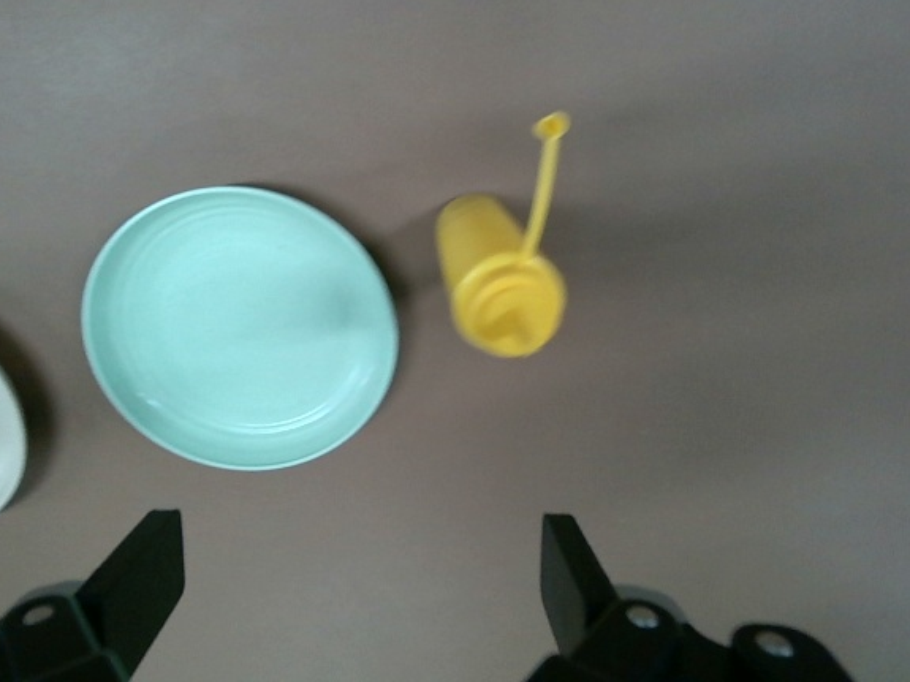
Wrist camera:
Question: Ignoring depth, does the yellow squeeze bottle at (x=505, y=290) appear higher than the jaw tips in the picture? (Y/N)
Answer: Y

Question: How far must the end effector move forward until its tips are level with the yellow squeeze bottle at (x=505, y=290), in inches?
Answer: 3.9 in

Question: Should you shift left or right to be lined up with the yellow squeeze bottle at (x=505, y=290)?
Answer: Right

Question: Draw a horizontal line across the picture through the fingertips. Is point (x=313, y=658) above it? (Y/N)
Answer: N

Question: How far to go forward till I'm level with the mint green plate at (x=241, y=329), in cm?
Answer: 25.4 cm

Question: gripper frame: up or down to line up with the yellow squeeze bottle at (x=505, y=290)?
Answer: Up

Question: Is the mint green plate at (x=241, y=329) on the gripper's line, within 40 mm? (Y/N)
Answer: N

